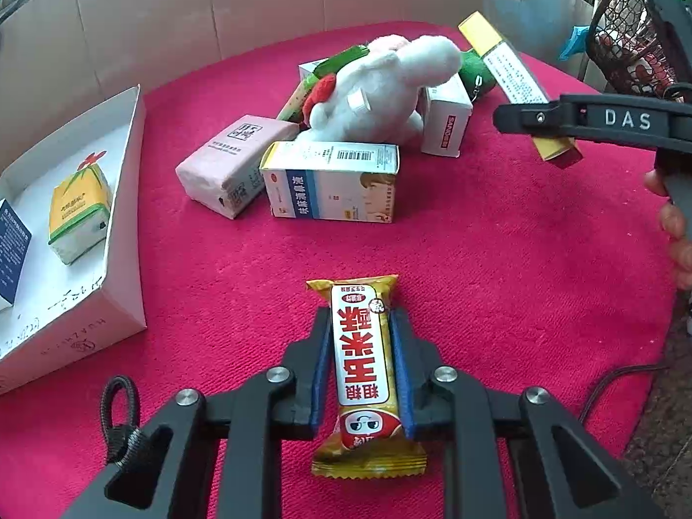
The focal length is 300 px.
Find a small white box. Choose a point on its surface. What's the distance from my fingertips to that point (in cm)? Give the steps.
Where the fingertips would meet: at (360, 316), depth ≈ 13.1 cm
Small white box: at (313, 179), depth ≈ 14.5 cm
Ahead = object depth - fingertip depth = 14.5 - 13.1 = 1.4 cm
Right of the fingertips ≈ -2.3 cm
Down from the fingertips ≈ -6.3 cm
Straight-line distance = √(ahead² + right² + down²) = √(1.4² + (-2.3)² + (-6.3)²) = 6.9 cm
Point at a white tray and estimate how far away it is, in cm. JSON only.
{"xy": [108, 302], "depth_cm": 9.7}
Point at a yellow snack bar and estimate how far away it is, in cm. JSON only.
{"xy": [368, 444], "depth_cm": 7.7}
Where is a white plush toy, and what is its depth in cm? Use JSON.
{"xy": [371, 106], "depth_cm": 14.6}
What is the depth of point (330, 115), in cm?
15.1
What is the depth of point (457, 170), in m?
0.195
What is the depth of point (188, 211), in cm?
17.3
